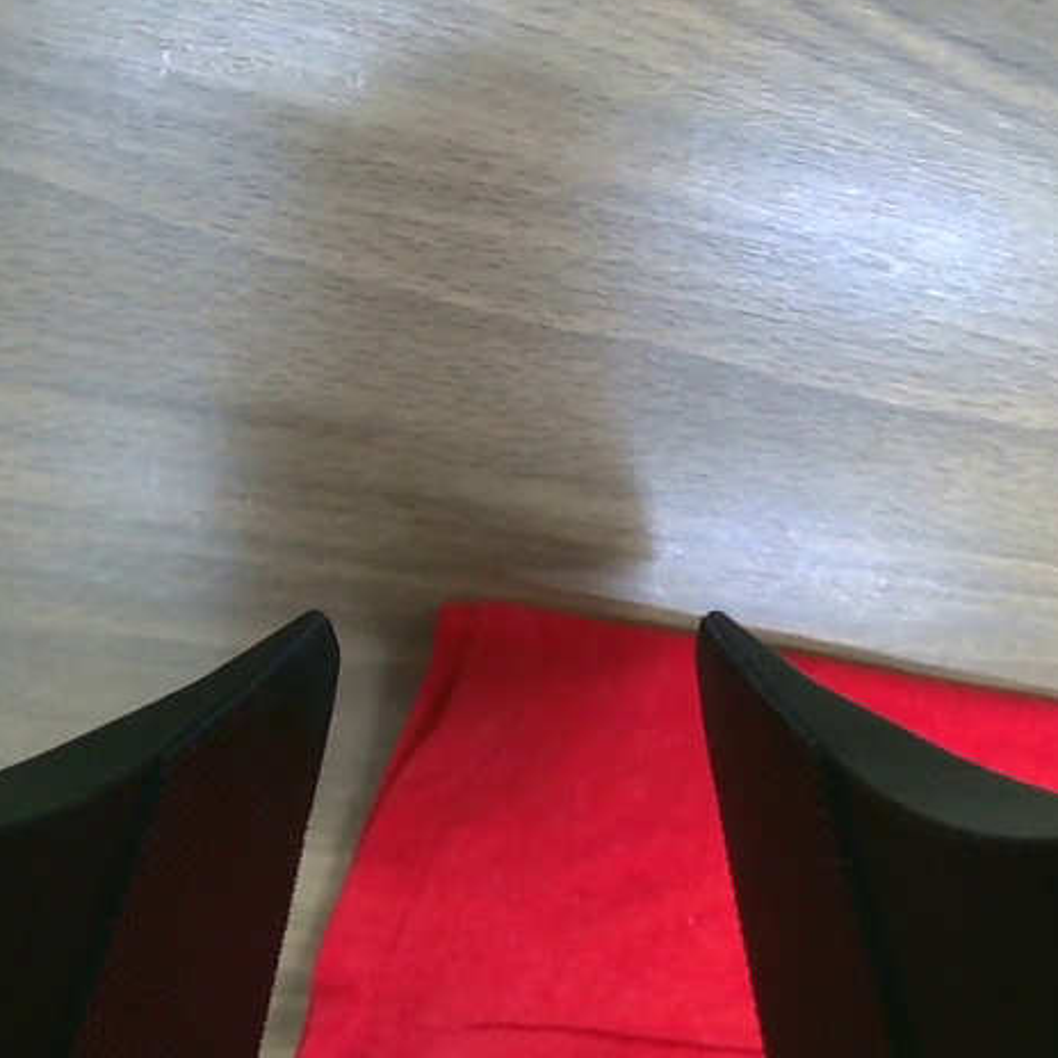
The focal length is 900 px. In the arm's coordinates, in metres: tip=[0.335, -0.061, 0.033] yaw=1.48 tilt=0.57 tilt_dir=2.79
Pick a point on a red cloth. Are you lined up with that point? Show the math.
Red cloth: pixel (534, 910)
Spot straight below the gripper: (499, 594)
Error right in the picture ≈ 0.006 m
Error up in the picture ≈ -0.075 m
Picture right, in the arm's axes = (cos(yaw), sin(yaw)) = (cos(1.48), sin(1.48)) = (0.091, 0.996)
Picture up, in the arm's axes = (-sin(yaw), cos(yaw)) = (-0.996, 0.091)
Move = error right * picture right + error up * picture up = 0.006 * (0.091, 0.996) + (-0.075) * (-0.996, 0.091) = (0.075, -0.001) m
Target = tip + move = (0.335, -0.061) + (0.075, -0.001) = (0.410, -0.062) m
Distance to move = sqrt(0.075^2 + (-0.001)^2) = 0.075 m
Lined up (within 0.02 m)? 0.075 >= 0.02, so no
